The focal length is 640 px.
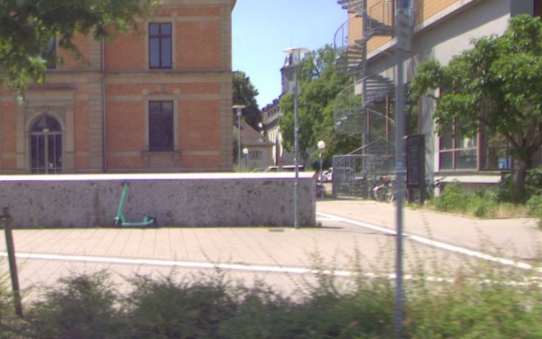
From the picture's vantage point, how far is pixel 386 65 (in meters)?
36.7

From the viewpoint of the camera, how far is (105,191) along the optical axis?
16220mm

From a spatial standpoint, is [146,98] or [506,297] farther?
[146,98]

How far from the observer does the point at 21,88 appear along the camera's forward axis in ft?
22.0

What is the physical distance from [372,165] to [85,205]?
709 inches

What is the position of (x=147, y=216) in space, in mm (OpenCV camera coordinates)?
(-3090, 1138, 15861)

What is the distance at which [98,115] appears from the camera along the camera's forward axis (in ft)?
108

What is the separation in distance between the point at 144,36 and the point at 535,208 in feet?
56.8

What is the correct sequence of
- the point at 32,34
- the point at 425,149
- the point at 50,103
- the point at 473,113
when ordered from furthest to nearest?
the point at 50,103 > the point at 425,149 > the point at 473,113 > the point at 32,34

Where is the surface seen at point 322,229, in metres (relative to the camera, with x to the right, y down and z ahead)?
(1.18, 1.40, 16.16)

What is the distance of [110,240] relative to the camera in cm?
1350

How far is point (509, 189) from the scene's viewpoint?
22.7 metres

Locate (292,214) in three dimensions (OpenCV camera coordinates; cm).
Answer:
(49, 107, 1636)

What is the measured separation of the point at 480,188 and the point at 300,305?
21.1 meters

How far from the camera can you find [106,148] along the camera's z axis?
33.8 metres

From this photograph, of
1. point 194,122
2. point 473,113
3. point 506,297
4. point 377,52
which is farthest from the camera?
point 377,52

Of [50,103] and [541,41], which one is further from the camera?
[50,103]

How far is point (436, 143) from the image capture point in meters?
30.4

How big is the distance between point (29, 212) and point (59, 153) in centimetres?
2348

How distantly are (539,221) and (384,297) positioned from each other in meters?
13.1

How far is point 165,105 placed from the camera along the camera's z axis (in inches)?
1368

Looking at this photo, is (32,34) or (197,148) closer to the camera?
(32,34)

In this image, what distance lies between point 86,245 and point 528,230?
10.6 metres
